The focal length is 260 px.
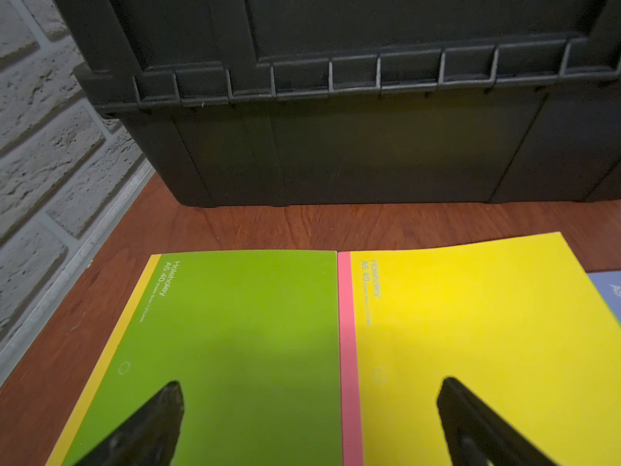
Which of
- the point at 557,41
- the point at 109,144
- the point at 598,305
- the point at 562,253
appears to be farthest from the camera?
the point at 109,144

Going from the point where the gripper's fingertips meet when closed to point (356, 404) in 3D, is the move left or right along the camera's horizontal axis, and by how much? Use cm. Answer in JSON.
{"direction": "right", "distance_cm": 2.2}

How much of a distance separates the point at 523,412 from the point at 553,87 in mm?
159

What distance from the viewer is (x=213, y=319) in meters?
0.176

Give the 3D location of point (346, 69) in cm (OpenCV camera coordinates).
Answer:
(2.0, -8.3, 14.2)

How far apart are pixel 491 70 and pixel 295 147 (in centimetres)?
11.9

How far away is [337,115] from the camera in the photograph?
16.2 cm

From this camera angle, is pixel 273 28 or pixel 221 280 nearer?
pixel 273 28

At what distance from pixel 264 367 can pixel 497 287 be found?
0.153m

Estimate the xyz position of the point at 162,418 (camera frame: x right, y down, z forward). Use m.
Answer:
(-0.045, 0.053, 0.079)

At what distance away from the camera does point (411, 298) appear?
16.7cm

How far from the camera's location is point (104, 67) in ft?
0.508

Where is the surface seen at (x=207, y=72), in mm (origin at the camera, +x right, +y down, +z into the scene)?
(-58, -85, 150)

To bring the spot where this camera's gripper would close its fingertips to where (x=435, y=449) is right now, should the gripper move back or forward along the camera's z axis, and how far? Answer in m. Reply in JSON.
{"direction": "forward", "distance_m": 0.024}

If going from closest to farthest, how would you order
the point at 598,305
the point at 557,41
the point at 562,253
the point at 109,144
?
1. the point at 557,41
2. the point at 598,305
3. the point at 562,253
4. the point at 109,144

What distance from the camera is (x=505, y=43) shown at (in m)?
0.128

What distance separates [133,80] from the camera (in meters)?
0.156

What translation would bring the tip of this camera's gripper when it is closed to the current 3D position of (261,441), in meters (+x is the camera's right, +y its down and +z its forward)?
(-0.027, 0.045, 0.035)

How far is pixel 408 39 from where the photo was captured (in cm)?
13.5

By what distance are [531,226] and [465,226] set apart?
47 mm

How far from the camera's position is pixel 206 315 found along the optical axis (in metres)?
0.178

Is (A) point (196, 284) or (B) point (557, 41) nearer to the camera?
(B) point (557, 41)

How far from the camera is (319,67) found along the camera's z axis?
0.143m

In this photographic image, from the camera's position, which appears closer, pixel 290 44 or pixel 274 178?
pixel 290 44

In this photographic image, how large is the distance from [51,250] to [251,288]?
9.44 inches

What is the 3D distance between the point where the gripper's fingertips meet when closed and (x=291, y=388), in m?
0.057

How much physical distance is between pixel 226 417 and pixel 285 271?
89mm
